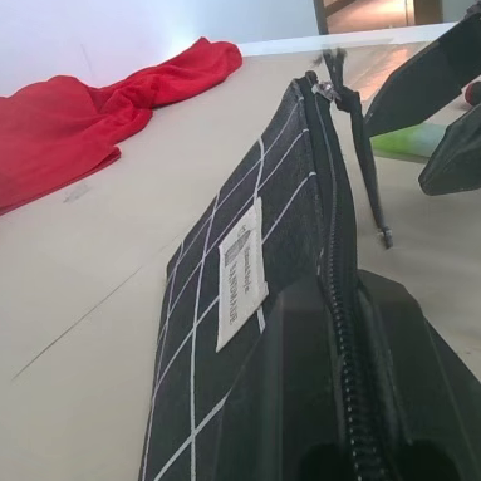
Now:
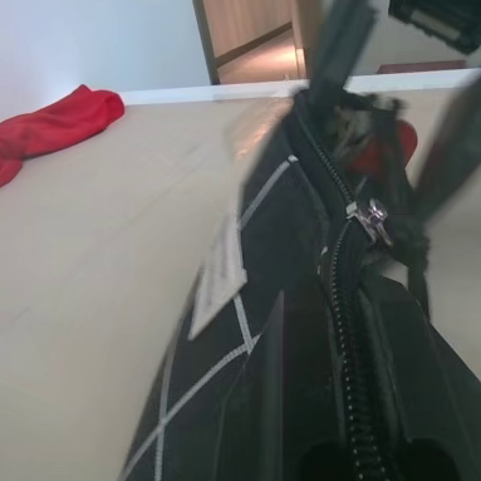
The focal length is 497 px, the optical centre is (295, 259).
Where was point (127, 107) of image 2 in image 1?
[244, 58]
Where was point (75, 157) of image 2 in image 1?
[200, 106]
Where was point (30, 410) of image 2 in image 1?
hidden
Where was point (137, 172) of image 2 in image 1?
[260, 120]
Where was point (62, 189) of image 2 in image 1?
[190, 135]
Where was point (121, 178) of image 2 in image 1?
[244, 126]
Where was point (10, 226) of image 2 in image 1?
[148, 169]
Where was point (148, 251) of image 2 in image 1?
hidden
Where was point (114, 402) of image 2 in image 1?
hidden
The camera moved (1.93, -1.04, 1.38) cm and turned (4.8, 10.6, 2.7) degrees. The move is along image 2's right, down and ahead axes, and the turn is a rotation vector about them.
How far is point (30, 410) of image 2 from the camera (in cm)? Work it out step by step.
Match in image 1: hidden, so can't triangulate
Estimated depth: about 21.2 cm
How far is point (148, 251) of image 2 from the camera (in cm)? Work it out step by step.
Match in image 1: hidden, so can't triangulate
Estimated depth: about 32.1 cm
